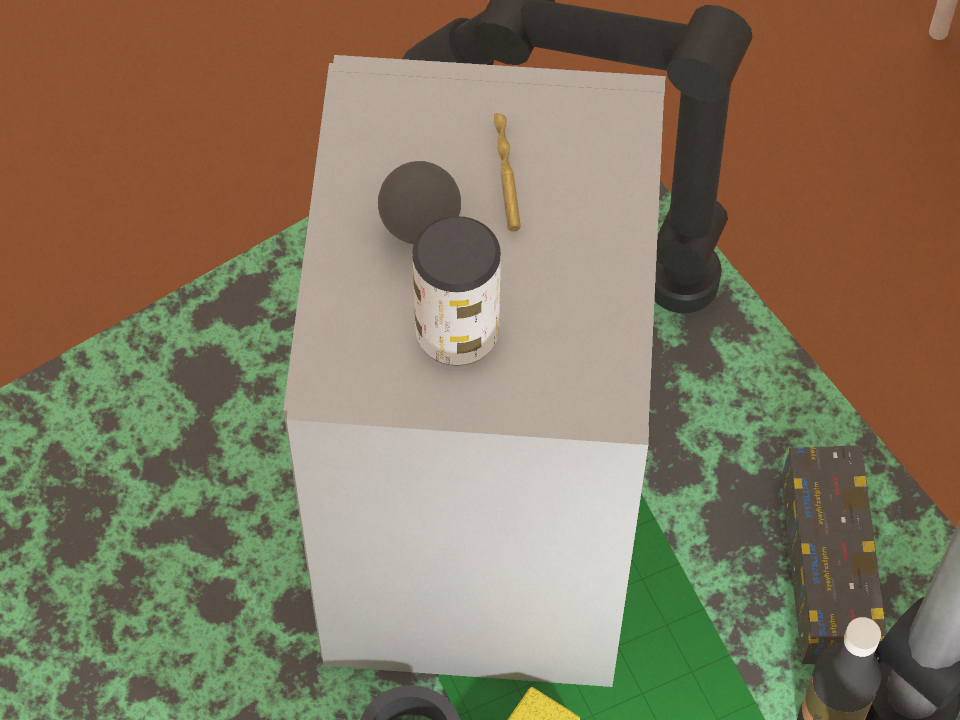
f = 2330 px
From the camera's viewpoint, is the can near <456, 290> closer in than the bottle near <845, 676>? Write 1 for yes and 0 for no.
1
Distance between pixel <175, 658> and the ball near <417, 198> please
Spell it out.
Two feet
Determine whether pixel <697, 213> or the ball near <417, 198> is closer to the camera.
The ball near <417, 198>
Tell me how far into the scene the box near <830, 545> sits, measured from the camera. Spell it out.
Seven feet
